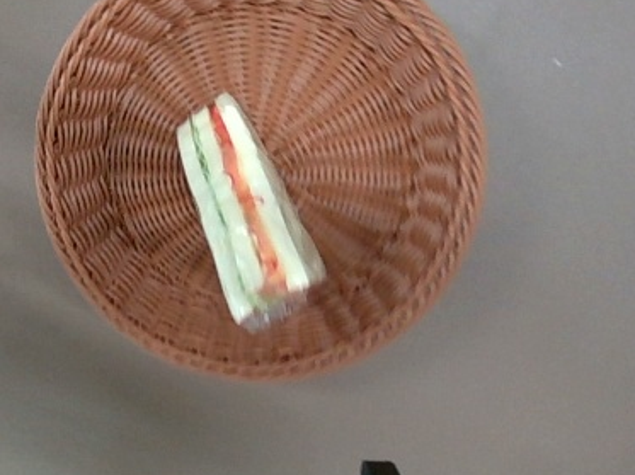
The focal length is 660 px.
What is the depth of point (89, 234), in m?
0.481
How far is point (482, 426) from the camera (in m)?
0.525
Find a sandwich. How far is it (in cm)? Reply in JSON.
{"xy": [249, 210], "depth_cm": 40.1}
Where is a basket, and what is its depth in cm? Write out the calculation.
Pixel: (99, 80)
Endpoints: (36, 156), (482, 156)
Size in the image = 482 - 36 = 446 px
Actual size: about 29.1 cm
Depth = focal length * actual size / size in the image = 660 * 29.1 / 446 = 43.1 cm
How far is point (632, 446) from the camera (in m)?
0.514
